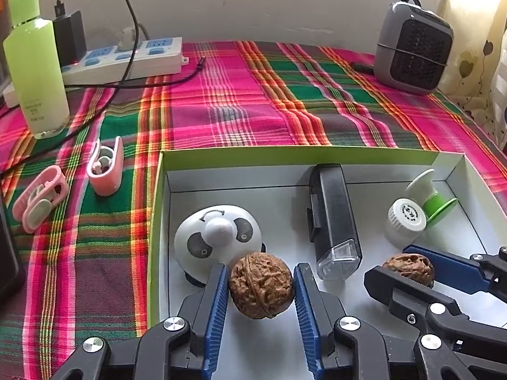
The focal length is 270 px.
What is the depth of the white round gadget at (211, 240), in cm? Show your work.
Physical size ≈ 4.5 cm
Endpoints: (178, 262), (252, 216)
Size in pixels = √((252 - 178)² + (262 - 216)²) = 87 px
Depth = focal length · physical size / size in pixels = 270 · 4.5 / 87 = 14.0 cm
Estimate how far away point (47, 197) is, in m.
0.141
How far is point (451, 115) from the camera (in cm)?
33.0
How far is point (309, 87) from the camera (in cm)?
29.6
